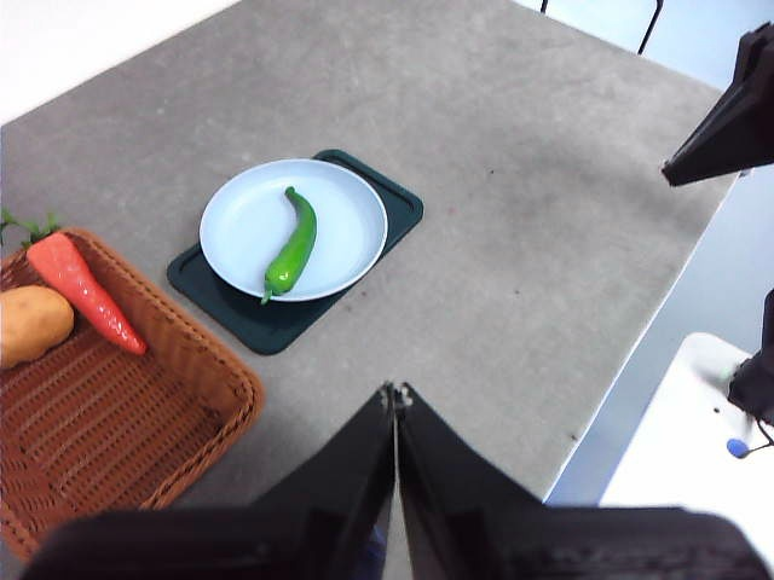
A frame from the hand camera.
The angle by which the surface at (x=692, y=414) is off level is 3°.
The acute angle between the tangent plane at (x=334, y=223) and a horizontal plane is 1°.
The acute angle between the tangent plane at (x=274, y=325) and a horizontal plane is 1°.
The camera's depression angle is 55°.
